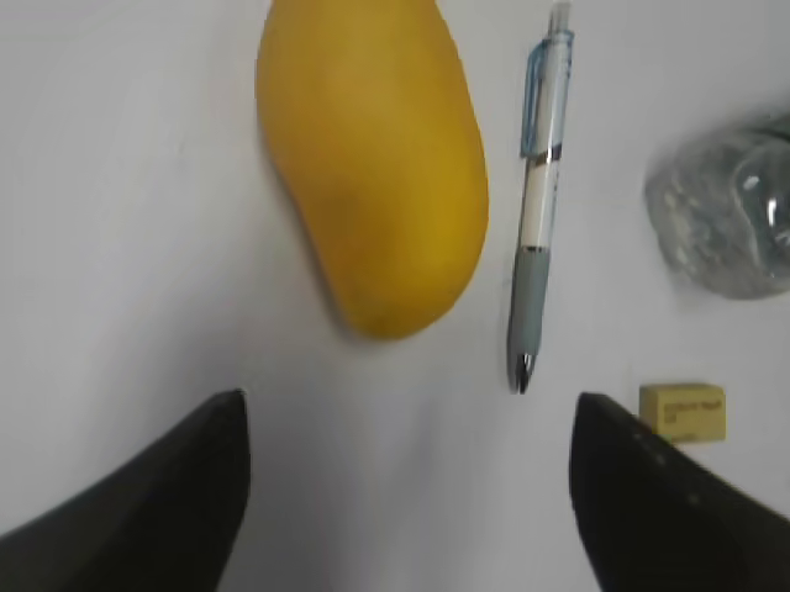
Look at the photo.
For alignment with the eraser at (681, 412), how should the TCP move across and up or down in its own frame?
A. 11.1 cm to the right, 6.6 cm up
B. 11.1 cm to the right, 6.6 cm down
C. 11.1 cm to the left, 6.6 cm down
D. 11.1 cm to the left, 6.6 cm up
B
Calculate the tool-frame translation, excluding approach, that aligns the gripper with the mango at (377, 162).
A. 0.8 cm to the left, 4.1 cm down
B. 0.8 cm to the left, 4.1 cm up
B
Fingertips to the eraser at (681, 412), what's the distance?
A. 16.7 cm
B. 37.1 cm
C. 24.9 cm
A
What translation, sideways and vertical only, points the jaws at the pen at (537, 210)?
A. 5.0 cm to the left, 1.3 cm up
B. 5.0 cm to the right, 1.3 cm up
B
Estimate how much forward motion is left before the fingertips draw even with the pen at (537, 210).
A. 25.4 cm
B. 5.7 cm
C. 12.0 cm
C
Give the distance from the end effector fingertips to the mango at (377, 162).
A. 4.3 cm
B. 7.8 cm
B
